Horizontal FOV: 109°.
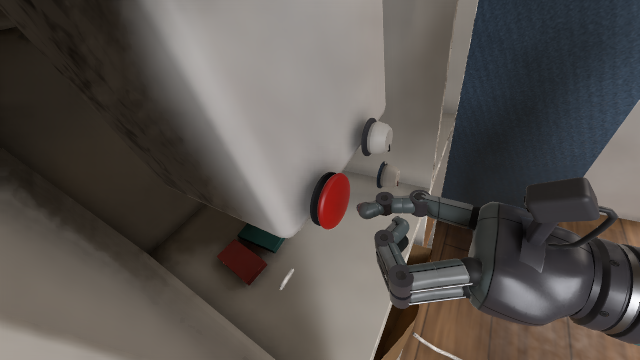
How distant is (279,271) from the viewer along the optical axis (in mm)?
532

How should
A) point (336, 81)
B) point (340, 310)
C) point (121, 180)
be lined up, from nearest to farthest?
point (336, 81)
point (340, 310)
point (121, 180)

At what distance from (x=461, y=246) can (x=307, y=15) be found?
64.07 inches

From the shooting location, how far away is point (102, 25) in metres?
0.151

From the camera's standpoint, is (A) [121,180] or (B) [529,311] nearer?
(B) [529,311]

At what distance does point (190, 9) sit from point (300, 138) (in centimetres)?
12.6

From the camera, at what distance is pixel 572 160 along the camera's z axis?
3.153 feet

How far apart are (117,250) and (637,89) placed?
1.386 meters

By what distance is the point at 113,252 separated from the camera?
8.00 inches

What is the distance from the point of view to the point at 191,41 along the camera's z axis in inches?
5.15

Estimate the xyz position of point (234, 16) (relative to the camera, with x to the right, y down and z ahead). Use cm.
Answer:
(-5.4, -10.3, 14.5)

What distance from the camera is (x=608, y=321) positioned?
134 mm

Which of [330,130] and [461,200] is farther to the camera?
[461,200]

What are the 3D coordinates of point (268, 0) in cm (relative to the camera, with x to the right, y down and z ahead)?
(-3.7, -12.8, 16.3)

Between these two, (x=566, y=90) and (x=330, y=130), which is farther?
(x=566, y=90)

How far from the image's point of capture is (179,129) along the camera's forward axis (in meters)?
0.200

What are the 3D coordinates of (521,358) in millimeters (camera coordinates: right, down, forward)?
(894, 792, 1016)

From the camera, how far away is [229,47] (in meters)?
0.146

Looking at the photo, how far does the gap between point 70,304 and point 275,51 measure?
0.592ft

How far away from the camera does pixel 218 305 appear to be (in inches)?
19.86

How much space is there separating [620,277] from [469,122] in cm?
112.4

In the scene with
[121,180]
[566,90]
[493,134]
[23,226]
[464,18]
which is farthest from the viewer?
[493,134]

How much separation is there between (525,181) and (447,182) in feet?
1.124
